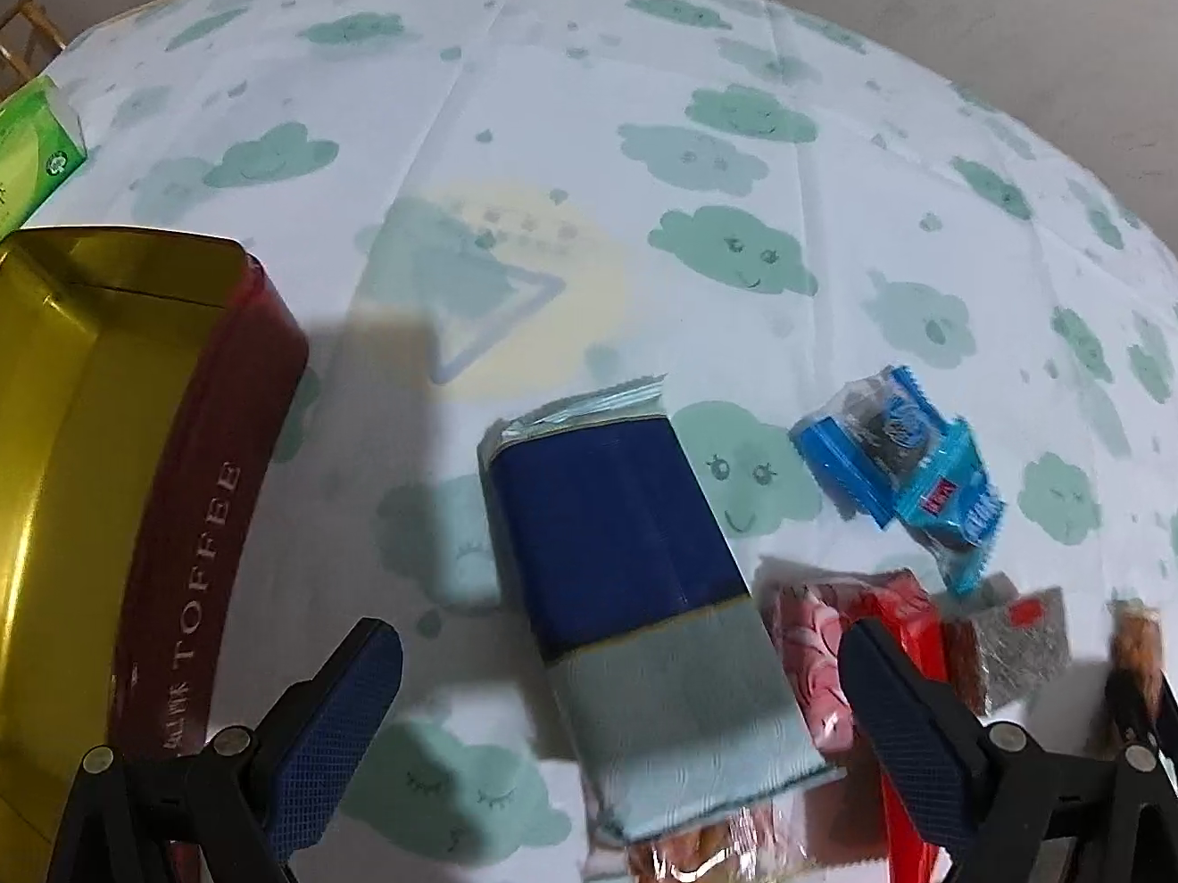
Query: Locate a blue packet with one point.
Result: [625, 540]
